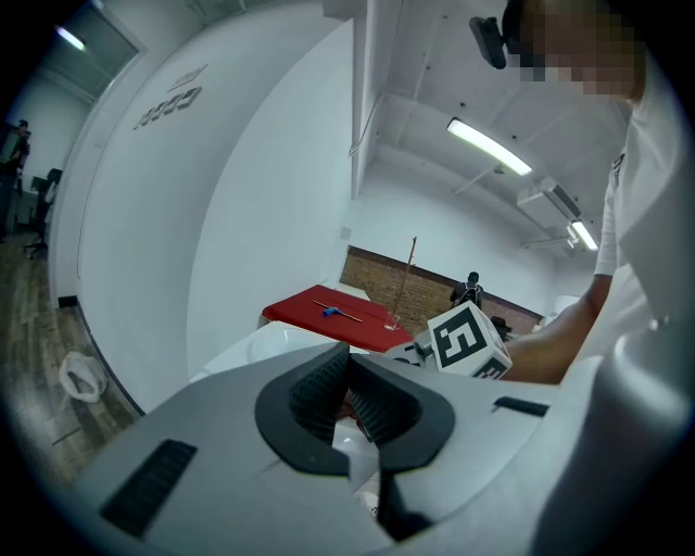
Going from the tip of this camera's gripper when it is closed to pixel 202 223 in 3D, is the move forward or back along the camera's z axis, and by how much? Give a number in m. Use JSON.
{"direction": "forward", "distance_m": 0.156}

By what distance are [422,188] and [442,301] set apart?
2.12 meters

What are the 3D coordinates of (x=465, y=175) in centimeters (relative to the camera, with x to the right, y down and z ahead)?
(201.4, -168.1, 219.7)

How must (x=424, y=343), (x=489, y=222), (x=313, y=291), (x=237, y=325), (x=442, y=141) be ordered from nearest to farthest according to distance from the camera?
(x=424, y=343)
(x=237, y=325)
(x=313, y=291)
(x=442, y=141)
(x=489, y=222)

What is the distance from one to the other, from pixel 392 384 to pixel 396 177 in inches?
128.15

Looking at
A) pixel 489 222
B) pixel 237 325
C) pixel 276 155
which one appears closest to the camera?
pixel 276 155

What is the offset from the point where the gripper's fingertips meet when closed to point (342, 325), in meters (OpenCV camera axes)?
(-0.034, 0.215, 0.712)

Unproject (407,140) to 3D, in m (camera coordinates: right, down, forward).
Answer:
(0.943, -2.086, 2.067)

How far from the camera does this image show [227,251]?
0.37 metres

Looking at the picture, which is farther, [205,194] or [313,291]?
[313,291]

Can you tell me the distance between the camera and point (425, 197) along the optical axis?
263.7 cm

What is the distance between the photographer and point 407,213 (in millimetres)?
2658

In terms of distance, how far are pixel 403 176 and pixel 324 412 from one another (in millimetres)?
3322

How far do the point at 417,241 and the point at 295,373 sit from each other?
9.632ft

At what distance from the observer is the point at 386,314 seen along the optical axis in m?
1.35

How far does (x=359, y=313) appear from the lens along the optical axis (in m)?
1.15

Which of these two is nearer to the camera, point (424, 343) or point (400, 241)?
point (424, 343)

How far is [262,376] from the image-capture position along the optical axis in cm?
6.3

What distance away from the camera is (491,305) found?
2620 mm

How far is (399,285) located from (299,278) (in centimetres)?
211.6

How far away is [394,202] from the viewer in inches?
104.64

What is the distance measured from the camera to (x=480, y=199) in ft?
8.13

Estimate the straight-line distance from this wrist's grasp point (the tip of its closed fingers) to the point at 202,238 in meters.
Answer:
0.38

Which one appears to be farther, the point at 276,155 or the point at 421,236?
the point at 421,236

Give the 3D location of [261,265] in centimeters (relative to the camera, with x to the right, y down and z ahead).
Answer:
(-31.9, -2.9, 56.4)

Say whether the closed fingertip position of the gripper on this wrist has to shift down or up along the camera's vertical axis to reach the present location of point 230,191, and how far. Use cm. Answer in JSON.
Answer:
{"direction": "up", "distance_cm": 24.3}

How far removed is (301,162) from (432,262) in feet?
8.83
